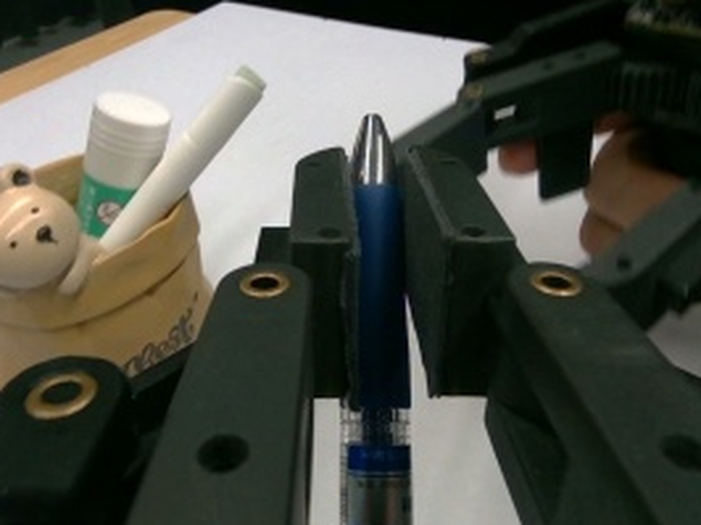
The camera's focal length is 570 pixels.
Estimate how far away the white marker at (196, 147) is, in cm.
17.7
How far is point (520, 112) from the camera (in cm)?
17.3
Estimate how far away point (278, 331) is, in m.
0.064
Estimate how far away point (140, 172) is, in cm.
19.5
